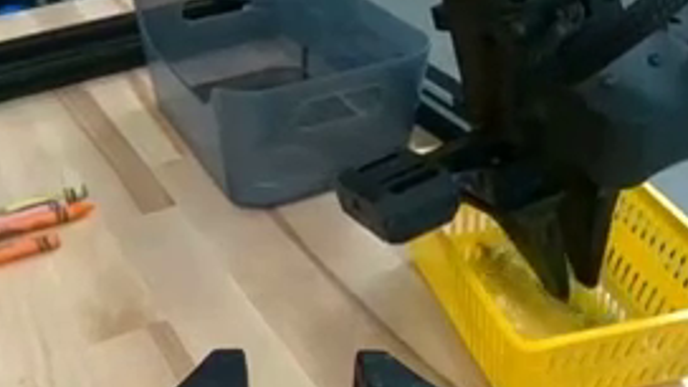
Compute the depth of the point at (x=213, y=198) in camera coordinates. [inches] 20.1 in
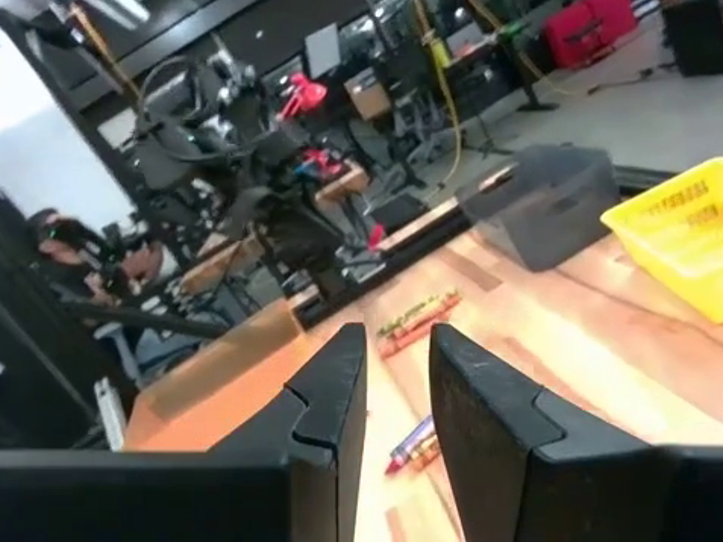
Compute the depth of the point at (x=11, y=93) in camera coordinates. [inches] 104.0 in
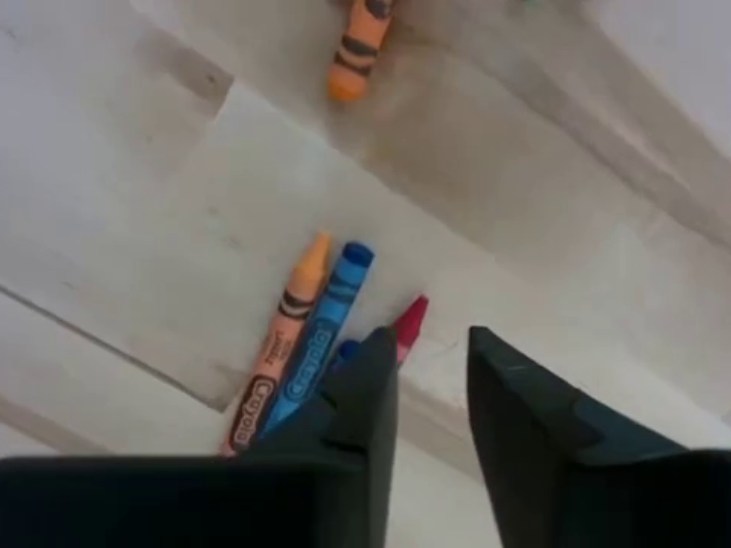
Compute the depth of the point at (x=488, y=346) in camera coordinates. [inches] 3.7 in
